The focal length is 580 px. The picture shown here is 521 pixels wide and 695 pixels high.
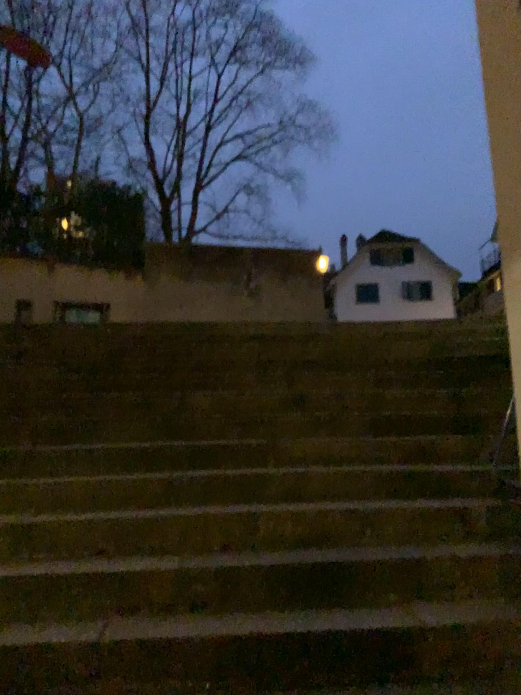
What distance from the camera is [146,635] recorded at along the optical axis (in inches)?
86.9

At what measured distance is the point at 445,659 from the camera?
221 centimetres

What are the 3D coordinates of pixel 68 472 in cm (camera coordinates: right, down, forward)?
(-109, 76, 333)

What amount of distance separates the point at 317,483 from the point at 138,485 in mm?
999

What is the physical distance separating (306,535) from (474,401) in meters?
1.85

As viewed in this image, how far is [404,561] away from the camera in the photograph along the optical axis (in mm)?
2662

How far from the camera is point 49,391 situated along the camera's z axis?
4.39 meters

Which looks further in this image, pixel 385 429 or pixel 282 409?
pixel 282 409

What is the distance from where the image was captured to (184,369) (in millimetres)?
4938

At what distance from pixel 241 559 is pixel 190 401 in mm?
1834

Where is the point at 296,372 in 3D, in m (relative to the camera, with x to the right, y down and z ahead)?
(0.31, 0.27, 4.91)

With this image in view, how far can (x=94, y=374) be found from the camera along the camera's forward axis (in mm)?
4715

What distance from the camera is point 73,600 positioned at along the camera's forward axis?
7.99ft

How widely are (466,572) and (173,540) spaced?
53.5 inches

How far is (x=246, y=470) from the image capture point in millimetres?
3432

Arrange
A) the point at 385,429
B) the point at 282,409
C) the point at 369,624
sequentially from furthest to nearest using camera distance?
the point at 282,409 → the point at 385,429 → the point at 369,624

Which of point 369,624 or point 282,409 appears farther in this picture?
point 282,409

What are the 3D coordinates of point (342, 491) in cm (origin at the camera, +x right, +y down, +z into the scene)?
(45, 83, 321)

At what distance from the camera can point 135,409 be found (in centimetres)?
414

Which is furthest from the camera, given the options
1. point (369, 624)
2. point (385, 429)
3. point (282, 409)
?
point (282, 409)

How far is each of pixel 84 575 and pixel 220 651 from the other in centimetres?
72

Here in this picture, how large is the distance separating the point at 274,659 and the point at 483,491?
59.9 inches
